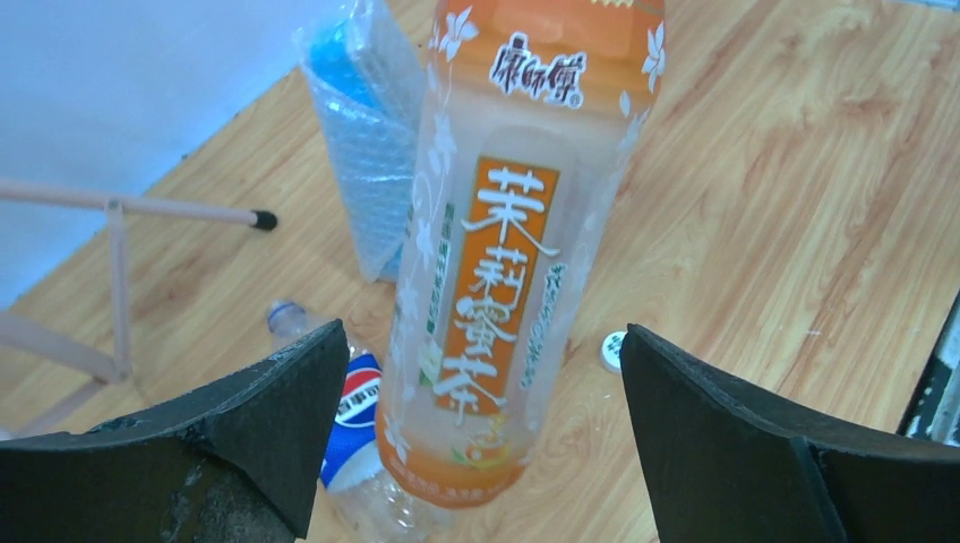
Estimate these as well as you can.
If the label located at (348, 466) were pushed sideways until it fit snugly against the orange-label bottle located at (545, 67), which way would it travel in the photo, right or left? -> right
If the label located at (348, 466) stays put and the orange-label bottle located at (545, 67) is nudged so they touch, which way is the orange-label bottle located at (545, 67) nudged, right or left, as the camera sees it? -> left
Under the rule 'ignore the label located at (348, 466) unless it is the farther of it and the orange-label bottle located at (545, 67) from the lens', is the label located at (348, 466) ignored? -> no
